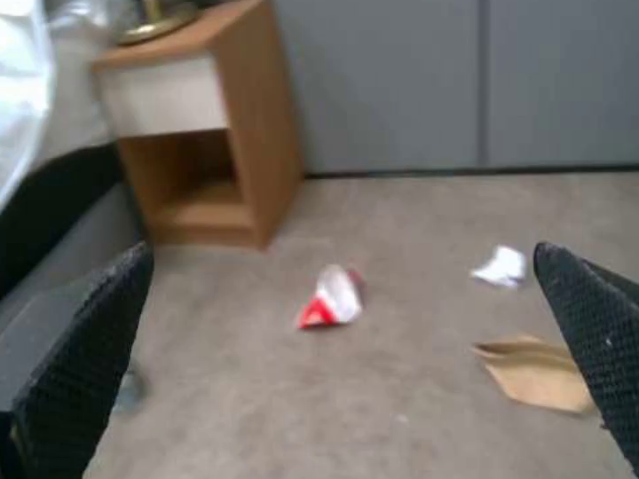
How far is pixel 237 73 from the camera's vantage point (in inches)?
41.13

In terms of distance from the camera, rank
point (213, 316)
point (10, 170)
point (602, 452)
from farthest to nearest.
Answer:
1. point (213, 316)
2. point (10, 170)
3. point (602, 452)

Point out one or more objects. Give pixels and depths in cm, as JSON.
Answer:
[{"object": "wrapper", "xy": [331, 299], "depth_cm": 94.1}]

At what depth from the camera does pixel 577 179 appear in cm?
115.0

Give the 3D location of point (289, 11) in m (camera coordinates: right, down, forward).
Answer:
(-0.083, -0.477, 1.209)

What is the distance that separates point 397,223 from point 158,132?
2.130ft

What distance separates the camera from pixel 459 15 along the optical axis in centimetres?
109.1

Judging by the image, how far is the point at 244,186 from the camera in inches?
43.23

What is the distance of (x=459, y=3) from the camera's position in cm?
107.9

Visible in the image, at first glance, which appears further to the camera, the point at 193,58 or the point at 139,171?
the point at 139,171

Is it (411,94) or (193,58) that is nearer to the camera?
(193,58)

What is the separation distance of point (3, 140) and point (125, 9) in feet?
1.71

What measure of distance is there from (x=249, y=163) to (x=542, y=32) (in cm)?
75.2

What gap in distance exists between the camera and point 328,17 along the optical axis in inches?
46.70

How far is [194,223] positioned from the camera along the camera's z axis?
1.25 m

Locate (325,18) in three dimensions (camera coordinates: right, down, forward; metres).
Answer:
(0.016, -0.456, 1.191)

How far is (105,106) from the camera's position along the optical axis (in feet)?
3.66

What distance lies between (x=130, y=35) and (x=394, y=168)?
793mm
